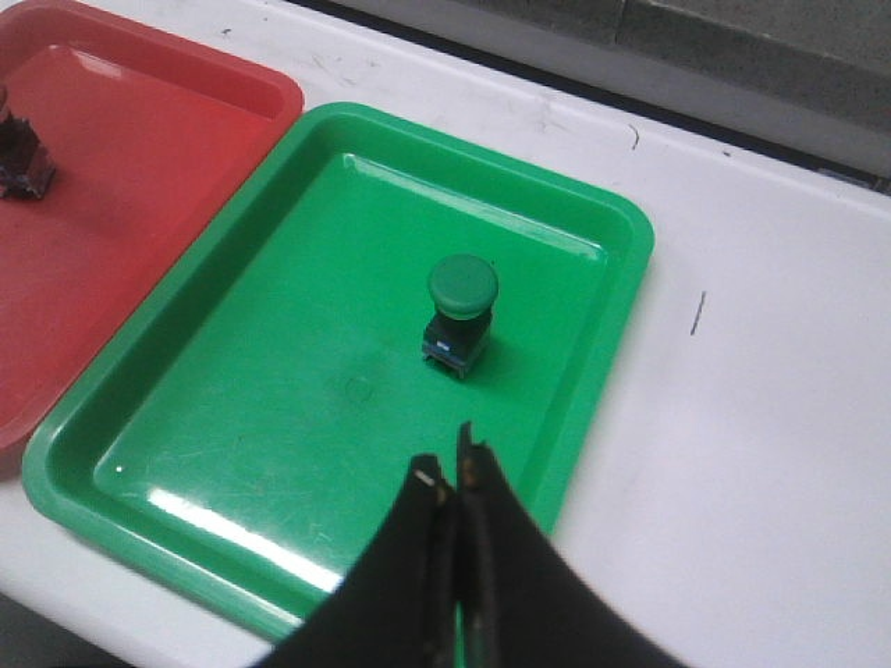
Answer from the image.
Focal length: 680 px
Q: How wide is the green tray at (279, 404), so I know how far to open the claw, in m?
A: Somewhere near 0.26 meters.
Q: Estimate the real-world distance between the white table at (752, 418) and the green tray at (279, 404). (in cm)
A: It's about 28 centimeters.
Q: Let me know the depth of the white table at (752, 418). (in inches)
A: Close to 16 inches.
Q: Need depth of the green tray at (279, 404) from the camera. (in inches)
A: 16 inches or so.
